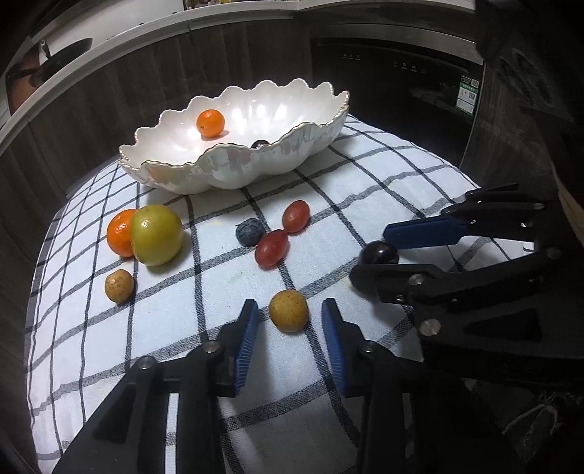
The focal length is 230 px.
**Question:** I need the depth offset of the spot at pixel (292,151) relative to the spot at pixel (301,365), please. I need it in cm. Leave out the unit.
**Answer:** 5.9

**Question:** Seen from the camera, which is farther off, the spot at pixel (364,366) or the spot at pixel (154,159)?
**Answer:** spot at pixel (154,159)

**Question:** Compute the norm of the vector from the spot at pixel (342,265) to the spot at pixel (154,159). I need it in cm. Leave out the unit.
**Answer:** 26.9

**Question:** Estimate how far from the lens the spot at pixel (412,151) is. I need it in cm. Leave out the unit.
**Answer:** 23.4

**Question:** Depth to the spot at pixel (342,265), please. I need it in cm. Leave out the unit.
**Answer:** 14.7

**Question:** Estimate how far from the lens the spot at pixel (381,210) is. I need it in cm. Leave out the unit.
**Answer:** 17.7

